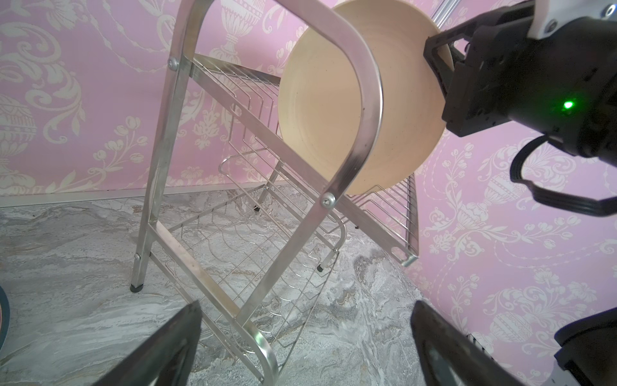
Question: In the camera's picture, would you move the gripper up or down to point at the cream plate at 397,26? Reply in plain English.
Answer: In the picture, up.

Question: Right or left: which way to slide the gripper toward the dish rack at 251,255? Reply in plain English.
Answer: My answer: left.

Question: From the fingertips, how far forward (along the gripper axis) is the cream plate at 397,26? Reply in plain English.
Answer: It's 20.8 cm.

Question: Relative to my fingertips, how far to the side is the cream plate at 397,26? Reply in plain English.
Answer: Something like 9.4 cm right.

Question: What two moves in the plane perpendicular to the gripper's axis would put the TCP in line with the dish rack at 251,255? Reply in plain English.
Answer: The gripper should go 12.3 cm left and 25.7 cm down.

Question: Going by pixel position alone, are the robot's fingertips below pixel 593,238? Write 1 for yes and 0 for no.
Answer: 1.

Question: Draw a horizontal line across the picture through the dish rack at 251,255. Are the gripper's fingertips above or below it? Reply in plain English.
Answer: In the picture, the gripper's fingertips are below the dish rack at 251,255.

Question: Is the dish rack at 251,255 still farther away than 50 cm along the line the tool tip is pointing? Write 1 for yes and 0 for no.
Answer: 0

